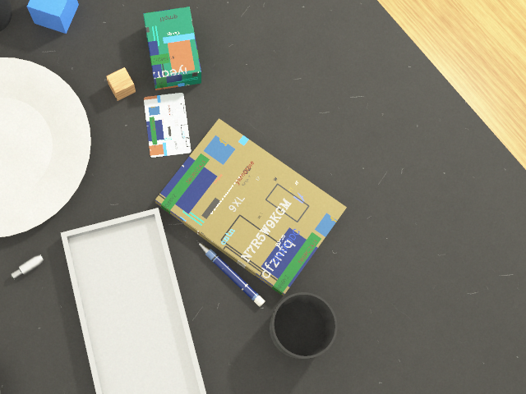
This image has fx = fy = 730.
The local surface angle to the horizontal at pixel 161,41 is 0 deg.
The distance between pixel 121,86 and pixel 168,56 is 2.9 in.
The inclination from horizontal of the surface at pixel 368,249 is 0 deg.
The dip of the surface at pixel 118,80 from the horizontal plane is 0 deg.
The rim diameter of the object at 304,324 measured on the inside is 2.8 in.
